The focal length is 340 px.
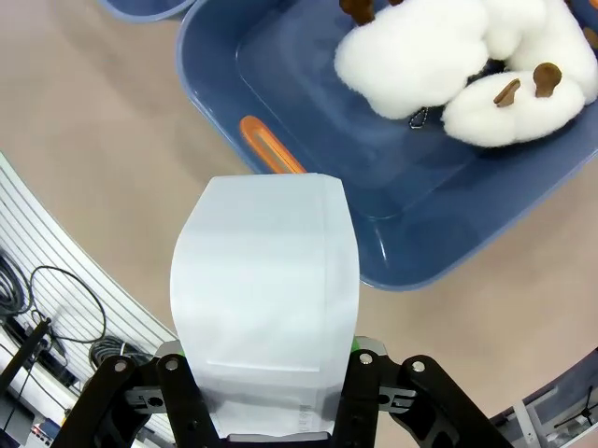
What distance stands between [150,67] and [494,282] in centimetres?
36.7

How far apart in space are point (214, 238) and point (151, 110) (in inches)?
8.53

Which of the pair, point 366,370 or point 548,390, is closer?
point 366,370

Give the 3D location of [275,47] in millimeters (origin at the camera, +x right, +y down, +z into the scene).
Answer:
(-17, -131, 216)

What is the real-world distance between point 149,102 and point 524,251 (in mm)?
365

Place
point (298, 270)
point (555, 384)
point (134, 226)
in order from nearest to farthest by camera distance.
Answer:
point (298, 270) → point (134, 226) → point (555, 384)

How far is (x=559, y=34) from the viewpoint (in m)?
0.14

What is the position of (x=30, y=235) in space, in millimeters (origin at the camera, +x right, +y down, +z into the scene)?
(-501, 10, 486)

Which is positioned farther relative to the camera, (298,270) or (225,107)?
(225,107)

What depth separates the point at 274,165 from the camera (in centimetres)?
18.2

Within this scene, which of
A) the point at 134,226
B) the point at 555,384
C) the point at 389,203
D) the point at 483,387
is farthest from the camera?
the point at 555,384

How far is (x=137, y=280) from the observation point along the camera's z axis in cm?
31.7

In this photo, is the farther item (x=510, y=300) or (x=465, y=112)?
(x=510, y=300)

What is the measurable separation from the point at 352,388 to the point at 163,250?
0.26 m

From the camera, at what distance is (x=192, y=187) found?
27.2cm

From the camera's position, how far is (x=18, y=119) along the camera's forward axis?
0.25m

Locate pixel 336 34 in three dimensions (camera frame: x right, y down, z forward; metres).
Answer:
(0.026, -0.139, 0.210)

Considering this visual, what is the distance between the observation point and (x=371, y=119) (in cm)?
23.6

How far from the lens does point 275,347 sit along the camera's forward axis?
0.08m

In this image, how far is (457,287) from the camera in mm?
297

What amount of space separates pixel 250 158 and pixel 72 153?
0.716ft

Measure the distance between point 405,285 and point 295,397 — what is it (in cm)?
12.0

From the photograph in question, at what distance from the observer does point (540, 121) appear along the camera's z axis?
0.521 feet
